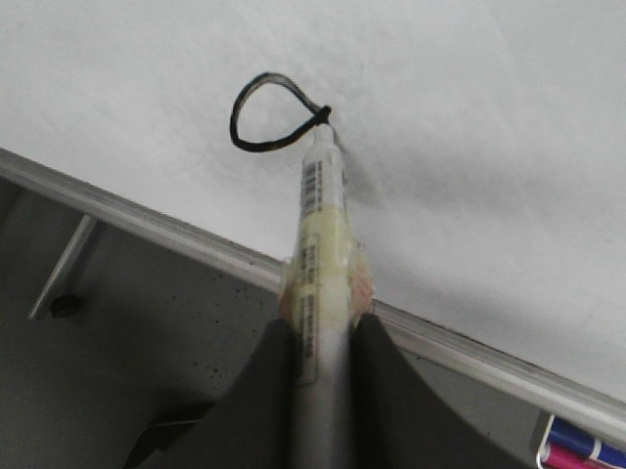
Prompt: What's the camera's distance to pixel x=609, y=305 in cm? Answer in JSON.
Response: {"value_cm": 17.5}

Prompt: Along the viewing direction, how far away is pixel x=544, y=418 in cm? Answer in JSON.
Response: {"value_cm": 33.5}

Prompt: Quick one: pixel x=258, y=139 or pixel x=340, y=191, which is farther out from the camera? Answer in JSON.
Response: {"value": "pixel x=258, y=139"}

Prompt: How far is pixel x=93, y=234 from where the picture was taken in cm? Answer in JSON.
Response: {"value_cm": 118.2}

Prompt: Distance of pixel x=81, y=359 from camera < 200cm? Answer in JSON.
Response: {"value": true}

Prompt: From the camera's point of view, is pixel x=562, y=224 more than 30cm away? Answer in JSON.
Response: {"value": false}

